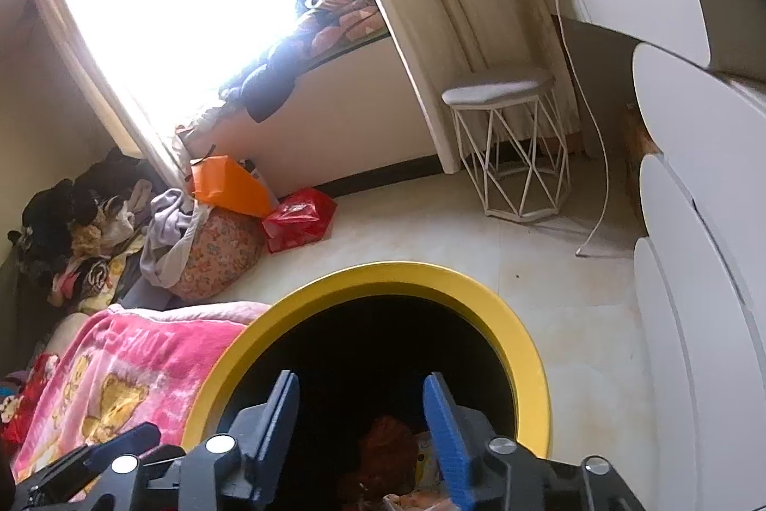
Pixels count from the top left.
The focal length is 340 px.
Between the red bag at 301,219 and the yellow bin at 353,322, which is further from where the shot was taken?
The farther one is the red bag.

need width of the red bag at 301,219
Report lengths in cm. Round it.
Somewhere near 37 centimetres.

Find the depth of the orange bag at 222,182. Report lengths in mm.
I'd say 1384 millimetres.

